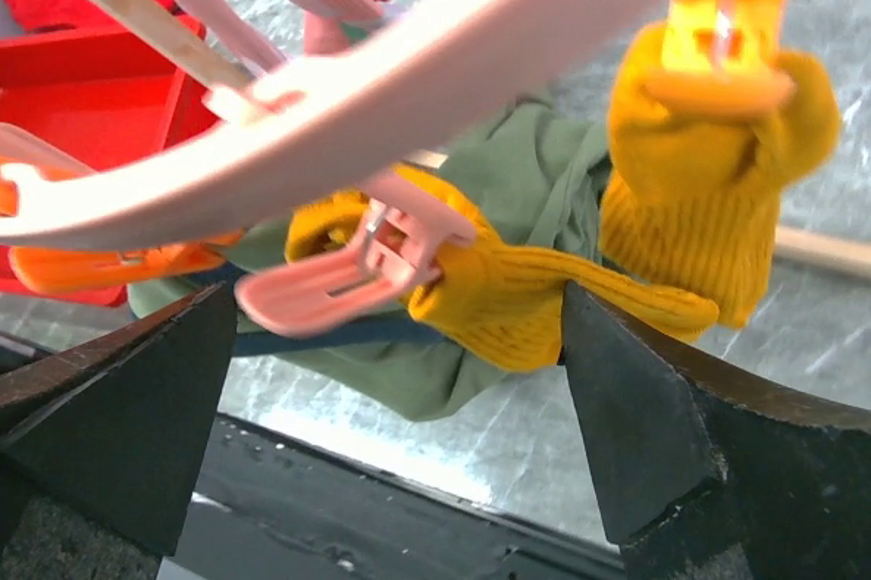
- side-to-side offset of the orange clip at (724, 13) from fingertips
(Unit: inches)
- 2.1 in right
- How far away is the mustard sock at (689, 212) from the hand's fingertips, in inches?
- Approx. 3.0 in
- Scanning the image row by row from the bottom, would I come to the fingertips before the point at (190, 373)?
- No
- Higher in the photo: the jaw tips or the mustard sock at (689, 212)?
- The mustard sock at (689, 212)
